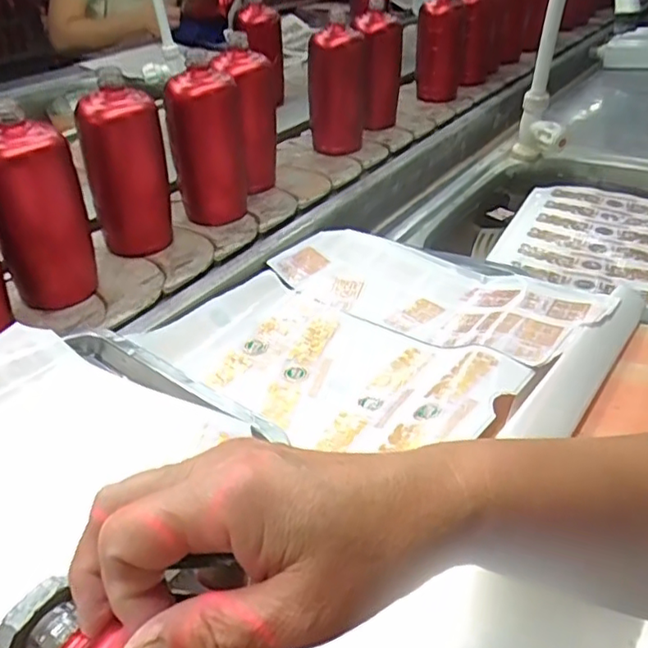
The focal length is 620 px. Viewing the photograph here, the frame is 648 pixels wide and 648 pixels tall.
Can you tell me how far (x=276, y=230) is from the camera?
0.734 meters

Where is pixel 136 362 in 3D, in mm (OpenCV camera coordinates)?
(-143, 29, 471)

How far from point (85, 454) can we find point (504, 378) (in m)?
0.314

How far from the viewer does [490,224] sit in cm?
86.7

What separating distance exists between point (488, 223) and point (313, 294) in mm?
345

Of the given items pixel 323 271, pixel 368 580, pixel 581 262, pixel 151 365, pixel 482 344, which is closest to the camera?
pixel 368 580

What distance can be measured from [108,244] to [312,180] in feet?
0.990

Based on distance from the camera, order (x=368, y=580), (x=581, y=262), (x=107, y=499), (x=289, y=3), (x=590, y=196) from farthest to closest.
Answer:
(x=289, y=3) → (x=590, y=196) → (x=581, y=262) → (x=107, y=499) → (x=368, y=580)

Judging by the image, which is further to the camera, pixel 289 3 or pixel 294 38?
pixel 289 3

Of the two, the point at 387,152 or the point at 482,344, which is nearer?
the point at 482,344

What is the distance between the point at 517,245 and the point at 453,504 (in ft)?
2.144

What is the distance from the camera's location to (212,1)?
5.421ft

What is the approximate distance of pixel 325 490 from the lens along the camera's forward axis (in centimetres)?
19.4

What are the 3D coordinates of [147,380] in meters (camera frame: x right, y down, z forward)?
(-0.131, 0.042, 0.460)

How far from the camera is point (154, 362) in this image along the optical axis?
1.535 ft

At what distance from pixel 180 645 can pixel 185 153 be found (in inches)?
24.65

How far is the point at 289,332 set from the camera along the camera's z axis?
0.599 metres

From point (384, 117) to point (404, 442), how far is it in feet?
2.384

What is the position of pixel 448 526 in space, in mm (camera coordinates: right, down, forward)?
(40, 65, 201)

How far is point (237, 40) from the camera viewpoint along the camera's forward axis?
2.575 feet

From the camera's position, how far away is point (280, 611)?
183mm

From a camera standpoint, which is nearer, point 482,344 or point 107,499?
point 107,499

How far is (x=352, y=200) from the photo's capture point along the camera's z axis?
2.625 feet
